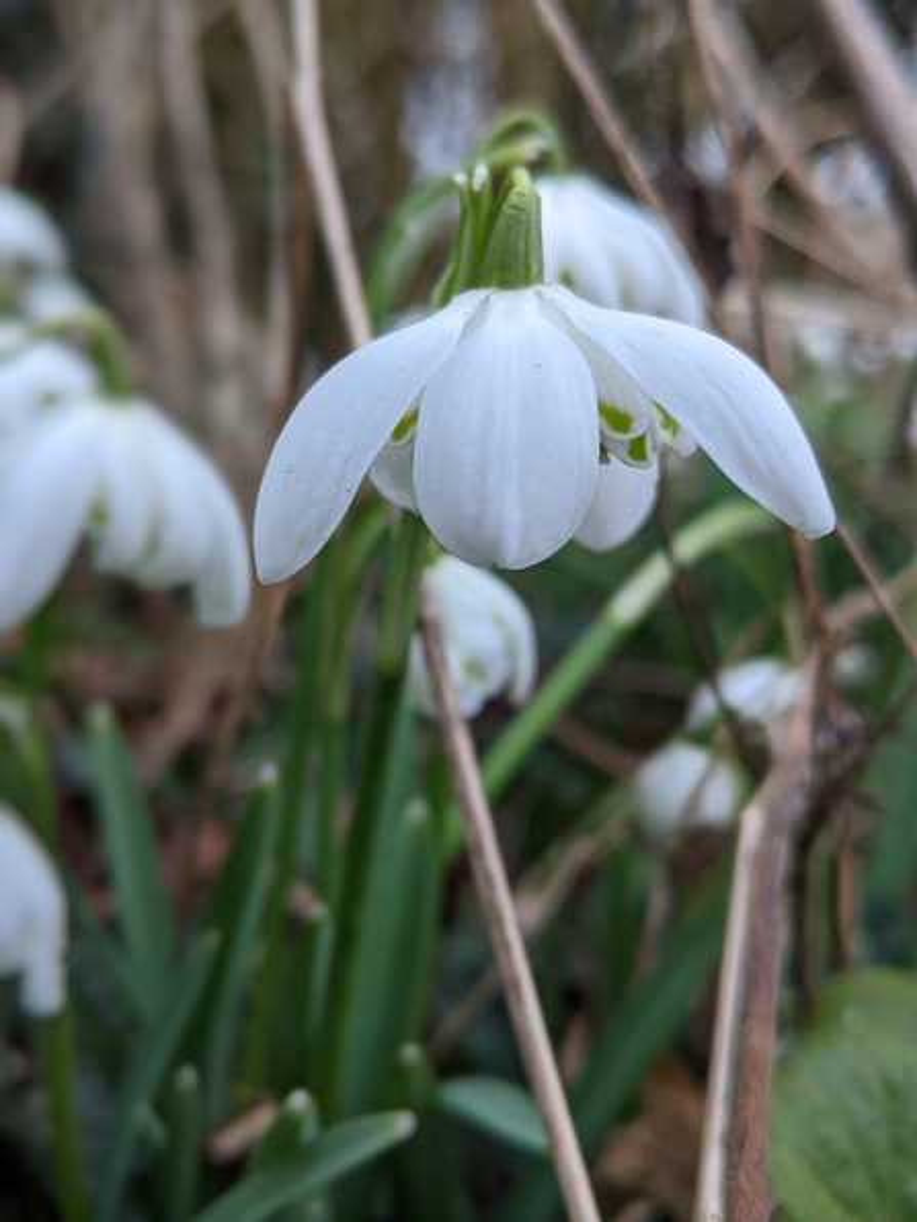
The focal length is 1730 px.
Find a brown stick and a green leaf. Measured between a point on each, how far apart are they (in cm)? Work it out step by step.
Brown stick: pixel (764, 972), depth ≈ 15.4 cm
Green leaf: pixel (234, 938), depth ≈ 19.1 cm
Difference across the image ≈ 5.2 cm
Depth difference = 19.1 - 15.4 = 3.7 cm
Distance = √(difference across the image² + depth difference²) = √(5.2² + 3.7²) = 6.4 cm
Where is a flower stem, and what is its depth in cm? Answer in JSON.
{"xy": [372, 800], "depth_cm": 15.5}
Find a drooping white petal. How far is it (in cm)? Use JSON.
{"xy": [716, 406], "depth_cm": 12.4}
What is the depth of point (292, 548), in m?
0.124
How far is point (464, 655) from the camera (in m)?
0.185
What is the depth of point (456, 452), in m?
0.122
